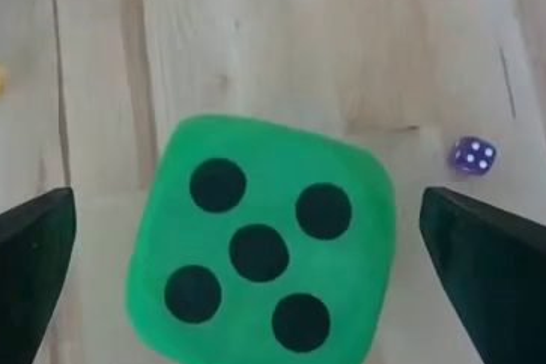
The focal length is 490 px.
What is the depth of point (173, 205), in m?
0.149
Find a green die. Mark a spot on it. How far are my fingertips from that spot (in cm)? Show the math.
Where the fingertips would meet: pixel (252, 205), depth ≈ 11.0 cm
Green die: pixel (257, 280), depth ≈ 14.2 cm
Ahead = object depth − fingertip depth = 14.2 − 11.0 = 3.2 cm
Right of the fingertips ≈ 0.5 cm
Down from the fingertips ≈ 2.8 cm
Straight-line distance = √(ahead² + right² + down²) = √(3.2² + 0.5² + 2.8²) = 4.3 cm
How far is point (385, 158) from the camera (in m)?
0.223
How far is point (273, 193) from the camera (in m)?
0.147
